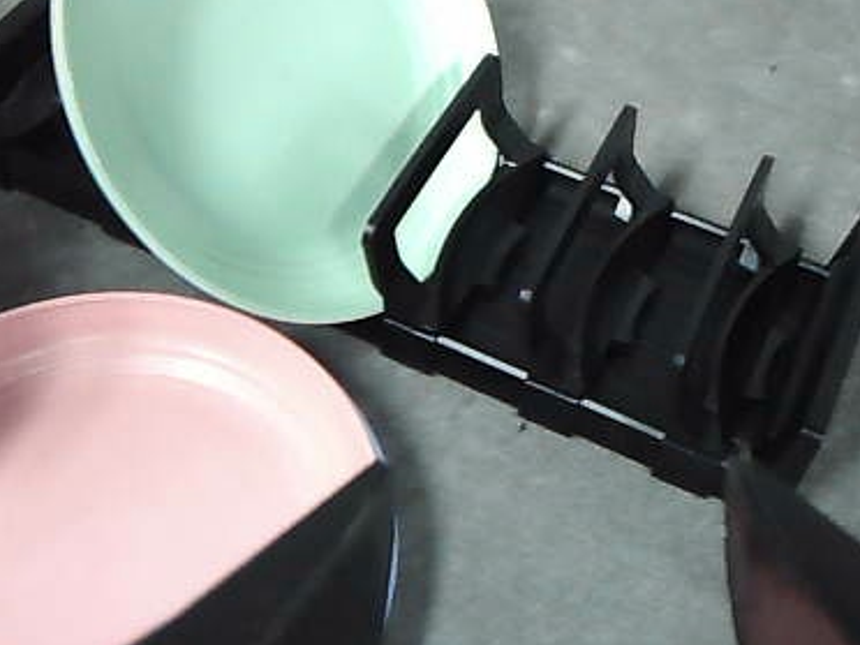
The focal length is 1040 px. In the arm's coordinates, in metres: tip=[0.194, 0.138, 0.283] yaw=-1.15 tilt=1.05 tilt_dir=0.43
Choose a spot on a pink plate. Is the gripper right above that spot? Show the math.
Pink plate: at (75, 505)
Where the gripper would land: below the picture
Error right in the picture ≈ -0.180 m
Error up in the picture ≈ 0.112 m
Picture right, in the arm's axes = (cos(yaw), sin(yaw)) = (cos(-1.15), sin(-1.15)) = (0.408, -0.913)
Picture up, in the arm's axes = (-sin(yaw), cos(yaw)) = (0.913, 0.408)
Move = error right · picture right + error up · picture up = -0.180 · (0.408, -0.913) + 0.112 · (0.913, 0.408) = (0.029, 0.210) m
New position = tip + move = (0.194, 0.138) + (0.029, 0.210) = (0.223, 0.348) m
Distance to move = √(0.029² + 0.210²) = 0.212 m
Lined up (within 0.02 m)? 0.212 ≥ 0.02, so no
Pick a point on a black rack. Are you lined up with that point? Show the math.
Black rack: at (655, 317)
Where the gripper would land: below the picture
Error right in the picture ≈ 0.038 m
Error up in the picture ≈ 0.199 m
Picture right, in the arm's axes = (cos(yaw), sin(yaw)) = (cos(-1.15), sin(-1.15)) = (0.408, -0.913)
Picture up, in the arm's axes = (-sin(yaw), cos(yaw)) = (0.913, 0.408)
Move = error right · picture right + error up · picture up = 0.038 · (0.408, -0.913) + 0.199 · (0.913, 0.408) = (0.197, 0.046) m
New position = tip + move = (0.194, 0.138) + (0.197, 0.046) = (0.391, 0.184) m
Distance to move = √(0.197² + 0.046²) = 0.202 m
Lined up (within 0.02 m)? 0.202 ≥ 0.02, so no
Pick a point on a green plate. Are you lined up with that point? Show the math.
Green plate: at (260, 38)
Where the gripper would land: below the picture
Error right in the picture ≈ -0.119 m
Error up in the picture ≈ 0.267 m
Picture right, in the arm's axes = (cos(yaw), sin(yaw)) = (cos(-1.15), sin(-1.15)) = (0.408, -0.913)
Picture up, in the arm's axes = (-sin(yaw), cos(yaw)) = (0.913, 0.408)
Move = error right · picture right + error up · picture up = -0.119 · (0.408, -0.913) + 0.267 · (0.913, 0.408) = (0.195, 0.218) m
New position = tip + move = (0.194, 0.138) + (0.195, 0.218) = (0.389, 0.356) m
Distance to move = √(0.195² + 0.218²) = 0.292 m
Lined up (within 0.02 m)? 0.292 ≥ 0.02, so no
